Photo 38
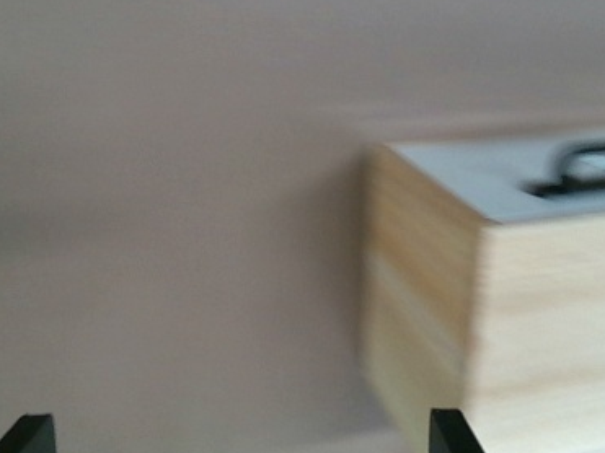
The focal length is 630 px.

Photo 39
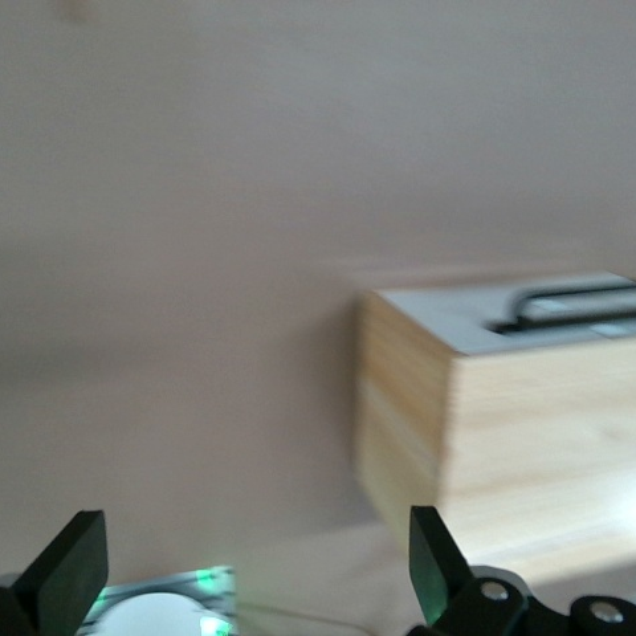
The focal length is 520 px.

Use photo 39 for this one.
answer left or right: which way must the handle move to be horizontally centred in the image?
Left.
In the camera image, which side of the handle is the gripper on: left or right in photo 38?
Left.
